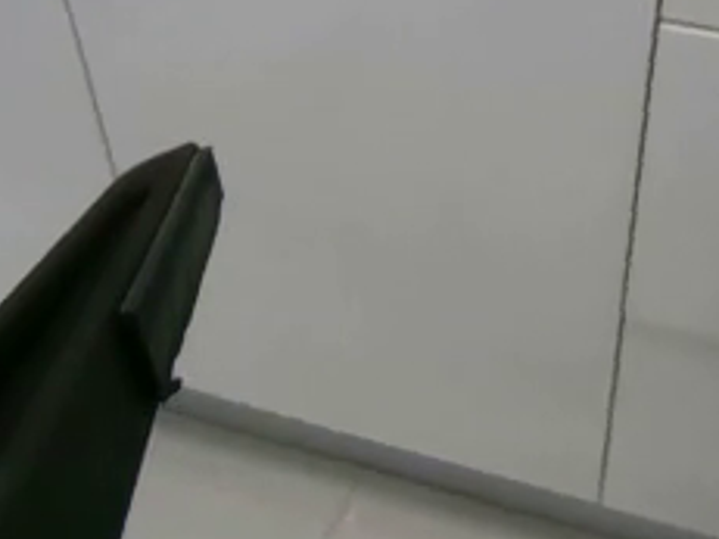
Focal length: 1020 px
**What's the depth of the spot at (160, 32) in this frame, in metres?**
0.65 m

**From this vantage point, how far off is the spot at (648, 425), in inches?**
27 in

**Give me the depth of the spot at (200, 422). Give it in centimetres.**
94 cm

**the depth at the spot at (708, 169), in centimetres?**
54 cm

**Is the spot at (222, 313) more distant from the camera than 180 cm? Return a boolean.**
False

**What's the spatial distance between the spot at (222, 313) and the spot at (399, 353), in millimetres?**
143 mm

